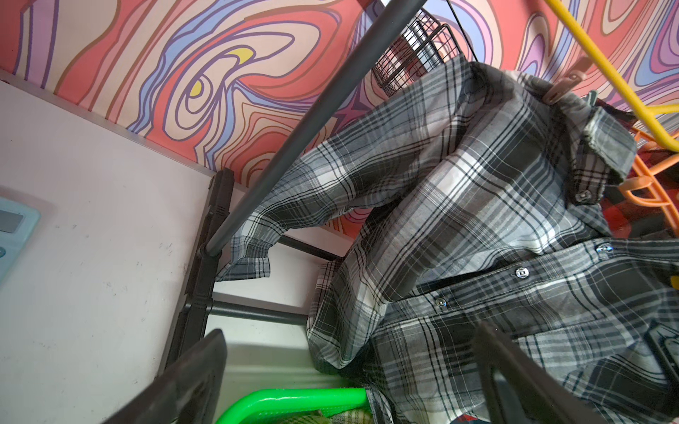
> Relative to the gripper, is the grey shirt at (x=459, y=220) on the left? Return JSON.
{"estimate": false}
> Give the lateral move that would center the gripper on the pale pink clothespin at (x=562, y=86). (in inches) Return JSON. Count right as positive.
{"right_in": 9.5}
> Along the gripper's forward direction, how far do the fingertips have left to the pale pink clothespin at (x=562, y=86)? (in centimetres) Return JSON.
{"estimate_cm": 22.4}
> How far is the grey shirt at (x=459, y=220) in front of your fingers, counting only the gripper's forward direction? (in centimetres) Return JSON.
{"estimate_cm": 17.6}
